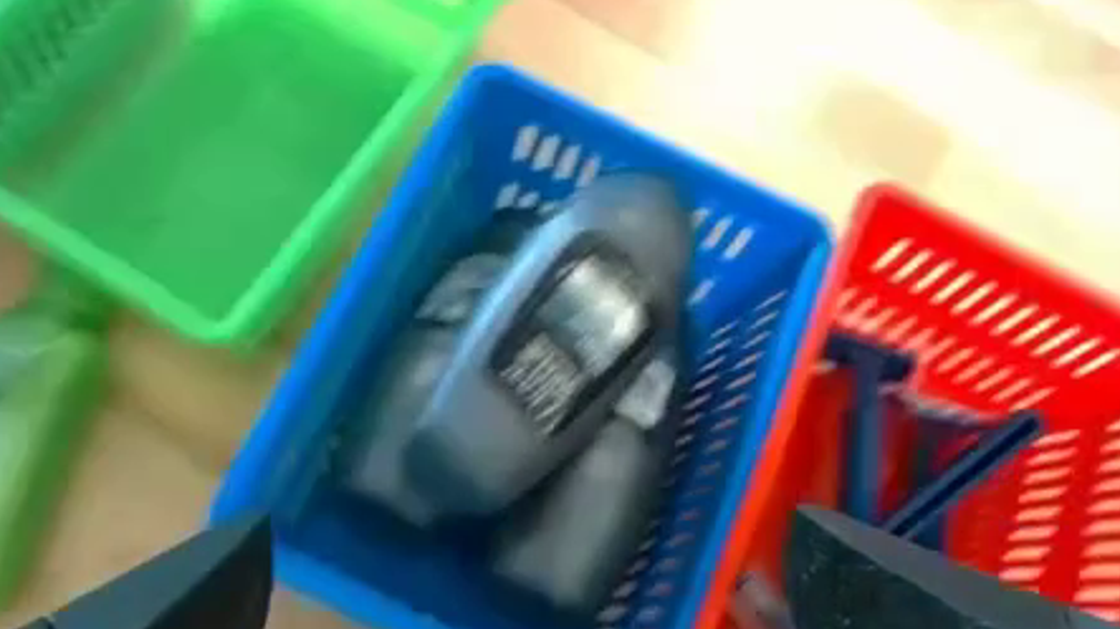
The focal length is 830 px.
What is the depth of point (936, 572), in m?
0.08
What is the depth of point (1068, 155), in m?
0.33
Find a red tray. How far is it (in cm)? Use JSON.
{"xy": [1080, 367], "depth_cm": 24.5}
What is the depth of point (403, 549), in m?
0.22
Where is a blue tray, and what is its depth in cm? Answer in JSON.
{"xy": [420, 559], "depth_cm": 22.4}
